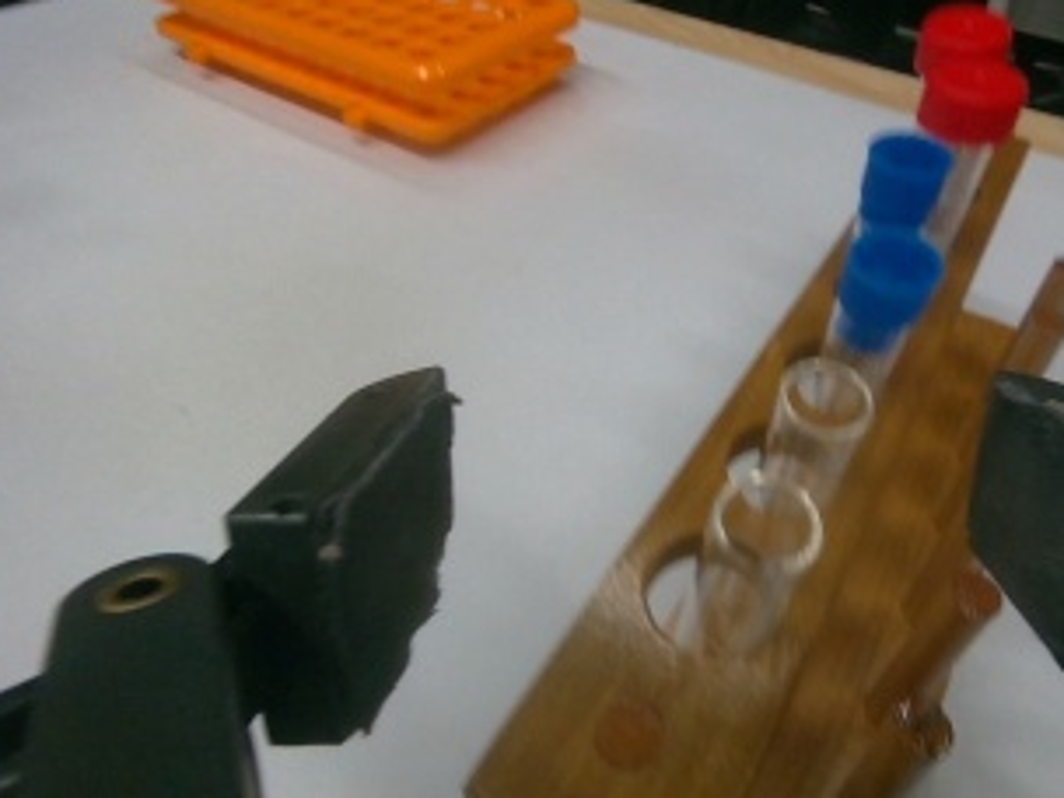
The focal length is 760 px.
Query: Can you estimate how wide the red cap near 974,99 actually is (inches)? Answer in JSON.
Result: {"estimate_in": 0.8}
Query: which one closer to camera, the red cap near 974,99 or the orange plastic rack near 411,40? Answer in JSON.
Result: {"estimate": "red cap"}
